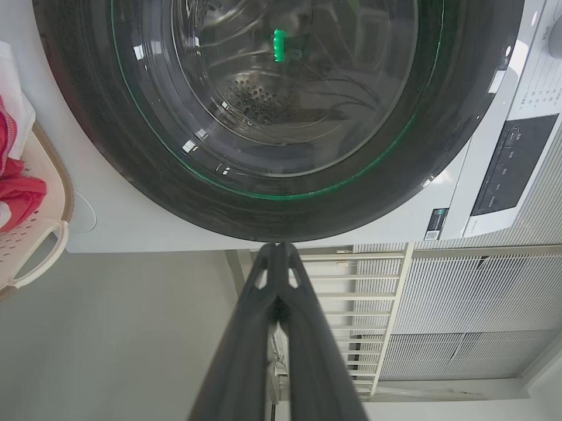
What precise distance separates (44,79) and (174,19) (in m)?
0.195

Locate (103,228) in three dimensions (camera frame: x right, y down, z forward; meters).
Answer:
(-0.294, 0.030, 0.462)

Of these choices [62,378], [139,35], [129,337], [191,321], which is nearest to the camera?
[139,35]

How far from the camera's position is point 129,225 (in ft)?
1.488

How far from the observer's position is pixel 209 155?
0.413 m

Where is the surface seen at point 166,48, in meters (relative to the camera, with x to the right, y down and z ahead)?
(-0.139, -0.197, 0.348)

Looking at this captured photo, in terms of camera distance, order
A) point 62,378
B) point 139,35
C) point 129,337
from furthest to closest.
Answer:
point 129,337
point 62,378
point 139,35

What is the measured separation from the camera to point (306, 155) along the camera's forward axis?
0.416m

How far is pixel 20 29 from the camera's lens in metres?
0.339

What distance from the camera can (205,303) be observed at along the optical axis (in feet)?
4.231

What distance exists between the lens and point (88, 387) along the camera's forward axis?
0.588 m

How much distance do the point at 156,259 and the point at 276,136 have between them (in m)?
0.656

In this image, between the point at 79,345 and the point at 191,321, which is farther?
the point at 191,321

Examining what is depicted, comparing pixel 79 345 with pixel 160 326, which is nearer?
pixel 79 345

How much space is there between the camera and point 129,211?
1.445ft

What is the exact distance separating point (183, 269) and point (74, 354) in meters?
0.528

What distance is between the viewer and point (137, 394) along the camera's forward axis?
2.543ft

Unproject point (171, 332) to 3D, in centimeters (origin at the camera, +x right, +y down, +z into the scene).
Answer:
(-38.8, 43.5, 97.6)

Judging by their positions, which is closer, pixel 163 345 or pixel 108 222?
pixel 108 222

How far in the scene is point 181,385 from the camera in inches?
41.33

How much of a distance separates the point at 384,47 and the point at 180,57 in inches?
9.65

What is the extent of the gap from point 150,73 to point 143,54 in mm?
22

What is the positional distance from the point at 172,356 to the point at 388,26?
1.116m
